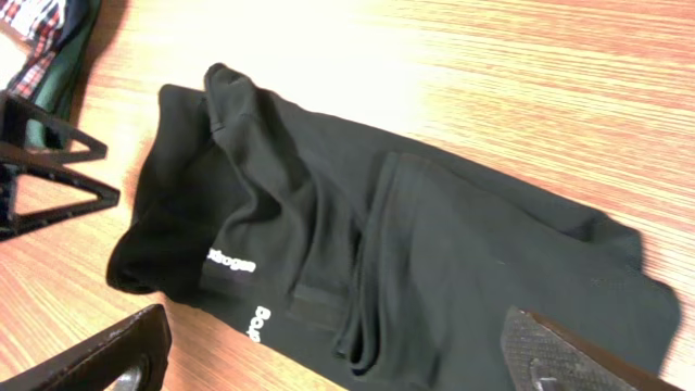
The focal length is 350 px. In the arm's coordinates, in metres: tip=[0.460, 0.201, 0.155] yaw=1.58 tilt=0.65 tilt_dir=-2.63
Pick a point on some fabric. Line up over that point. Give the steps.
Fabric: pixel (361, 246)
Where the gripper would land: (418, 277)
Offset right in the picture ~ -0.036 m
Offset up in the picture ~ 0.019 m
Picture right, in the arm's axes = (cos(yaw), sin(yaw)) = (cos(1.58), sin(1.58)) = (-0.009, 1.000)
Picture up, in the arm's axes = (-sin(yaw), cos(yaw)) = (-1.000, -0.009)
Move = offset right * picture right + offset up * picture up = -0.036 * (-0.009, 1.000) + 0.019 * (-1.000, -0.009) = (-0.019, -0.036) m
New position = tip + move = (0.460, 0.201) + (-0.019, -0.036) = (0.441, 0.165) m
Length of the move = sqrt((-0.019)**2 + (-0.036)**2) = 0.041 m
Lined up already (within 0.02 m)? 0.041 >= 0.02, so no
